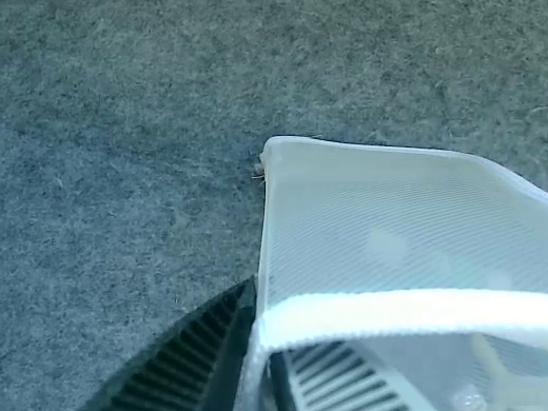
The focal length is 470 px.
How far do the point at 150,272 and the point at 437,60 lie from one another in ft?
0.724

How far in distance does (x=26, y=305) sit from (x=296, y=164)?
174 mm

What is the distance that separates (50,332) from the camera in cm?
26.5

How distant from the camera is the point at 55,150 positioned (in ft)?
0.951

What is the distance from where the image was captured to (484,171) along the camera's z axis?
28.3 cm

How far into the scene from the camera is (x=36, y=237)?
27.7 centimetres

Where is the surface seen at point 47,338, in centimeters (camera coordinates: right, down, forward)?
(-12.6, 7.5, 26.4)

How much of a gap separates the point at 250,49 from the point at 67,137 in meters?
0.126

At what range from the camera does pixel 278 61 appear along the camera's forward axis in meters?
0.304

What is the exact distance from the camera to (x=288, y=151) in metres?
0.288

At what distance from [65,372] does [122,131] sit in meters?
0.143

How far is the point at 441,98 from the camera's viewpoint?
30.0 cm

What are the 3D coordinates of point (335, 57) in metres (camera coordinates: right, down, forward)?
(0.039, -0.094, 0.306)

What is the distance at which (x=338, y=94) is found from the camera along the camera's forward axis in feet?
0.983

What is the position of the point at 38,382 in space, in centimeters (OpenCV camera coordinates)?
(-12.9, 9.7, 25.9)

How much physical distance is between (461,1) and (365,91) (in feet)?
0.298

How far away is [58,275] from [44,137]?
0.085 m

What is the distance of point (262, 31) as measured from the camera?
1.015ft
